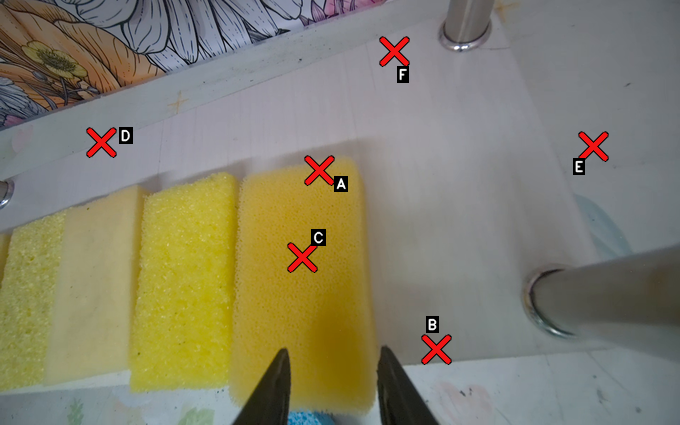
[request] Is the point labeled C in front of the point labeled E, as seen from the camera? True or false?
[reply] True
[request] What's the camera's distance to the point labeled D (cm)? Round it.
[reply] 34
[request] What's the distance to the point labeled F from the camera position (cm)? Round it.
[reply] 17
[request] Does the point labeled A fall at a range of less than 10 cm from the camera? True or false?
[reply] False
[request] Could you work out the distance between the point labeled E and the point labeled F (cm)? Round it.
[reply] 17
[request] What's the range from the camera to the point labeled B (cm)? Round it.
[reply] 12
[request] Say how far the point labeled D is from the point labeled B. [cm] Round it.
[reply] 47
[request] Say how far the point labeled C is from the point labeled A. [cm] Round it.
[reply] 5
